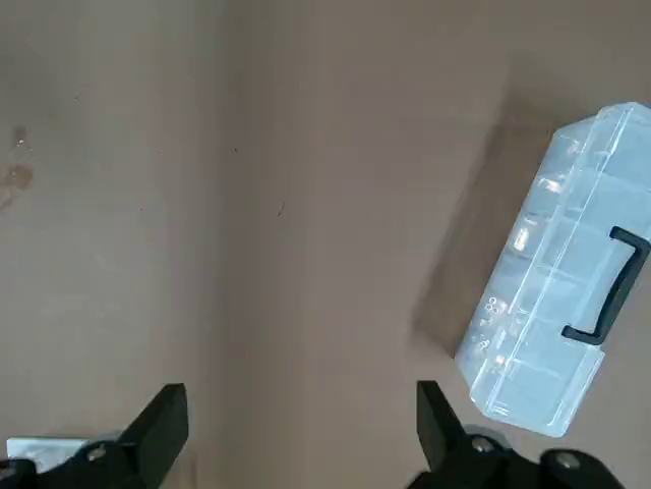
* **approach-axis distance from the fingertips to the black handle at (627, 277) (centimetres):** 26.7
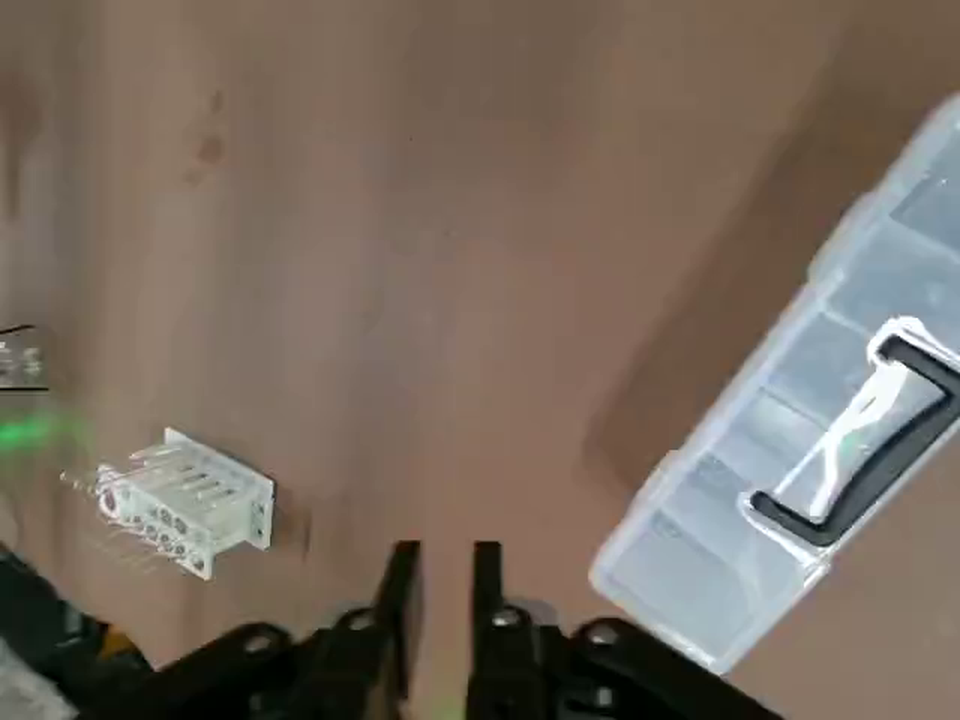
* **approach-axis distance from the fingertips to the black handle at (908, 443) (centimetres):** 16.8
